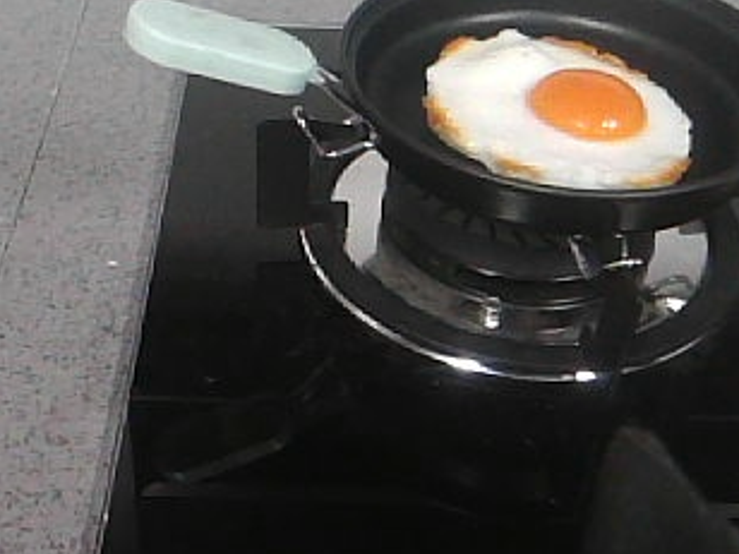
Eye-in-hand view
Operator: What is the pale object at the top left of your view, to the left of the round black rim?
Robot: It is the pale green handle of a frying pan.
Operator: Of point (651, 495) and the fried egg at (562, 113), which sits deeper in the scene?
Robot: fried egg at (562, 113)
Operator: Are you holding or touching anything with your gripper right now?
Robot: No, nothing can be seen in my gripper or touching it.
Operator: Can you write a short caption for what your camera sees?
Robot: A sunny-side-up egg sits in a black frying pan on a gas stove.
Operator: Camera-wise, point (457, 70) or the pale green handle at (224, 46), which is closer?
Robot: pale green handle at (224, 46)
